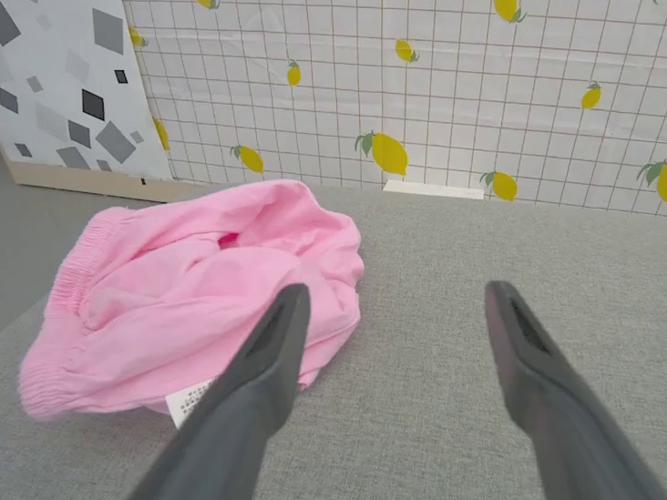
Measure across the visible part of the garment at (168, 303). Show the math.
Physical size ≈ 18.5 cm
Edges: (42, 326), (362, 270)
Apparent size = √((362 - 42)² + (326 - 270)²) = 325 px
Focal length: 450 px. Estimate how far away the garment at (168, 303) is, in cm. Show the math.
Depth = focal length × physical size / apparent size = 450 × 18.5 / 325 = 25.6 cm
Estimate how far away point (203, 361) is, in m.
0.220
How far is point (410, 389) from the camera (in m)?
0.254
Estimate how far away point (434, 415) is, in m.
0.240
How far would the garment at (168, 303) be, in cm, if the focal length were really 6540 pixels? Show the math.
Depth = focal length × physical size / apparent size = 6540 × 18.5 / 325 = 372.3 cm
